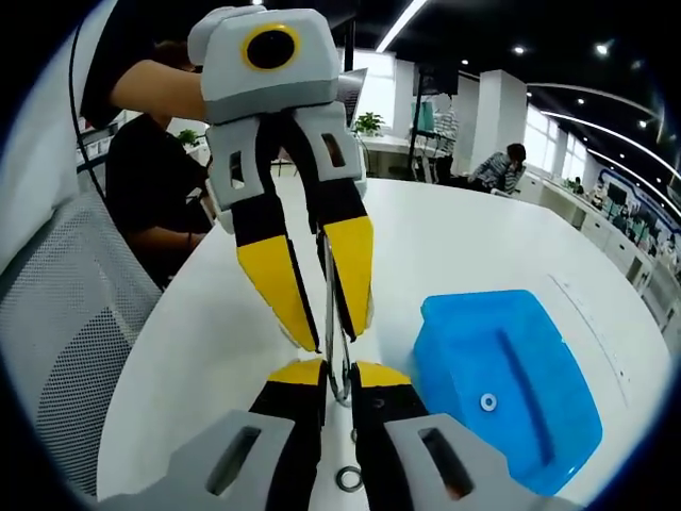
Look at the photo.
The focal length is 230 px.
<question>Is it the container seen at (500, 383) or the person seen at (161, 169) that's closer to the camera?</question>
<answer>container</answer>
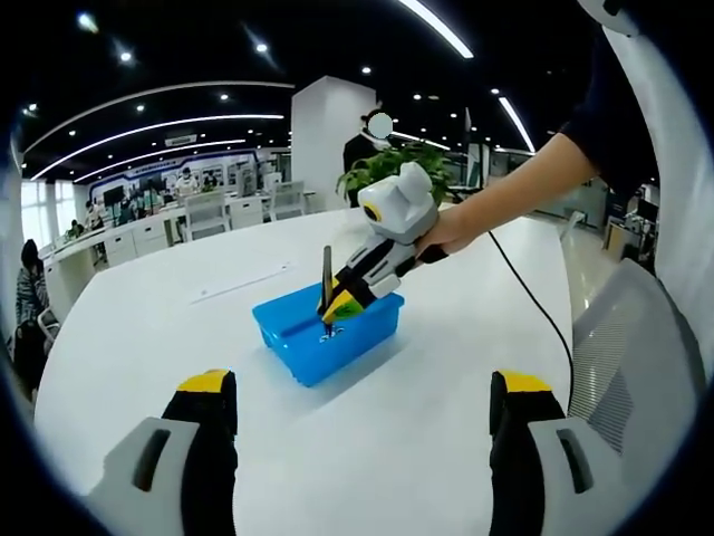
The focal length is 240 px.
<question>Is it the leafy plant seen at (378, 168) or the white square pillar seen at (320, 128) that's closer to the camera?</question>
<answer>leafy plant</answer>
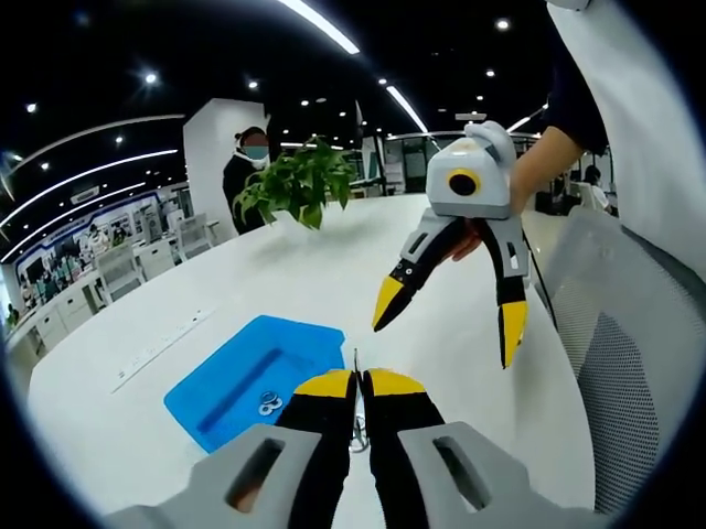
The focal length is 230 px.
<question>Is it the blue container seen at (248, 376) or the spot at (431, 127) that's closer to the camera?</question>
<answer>blue container seen at (248, 376)</answer>
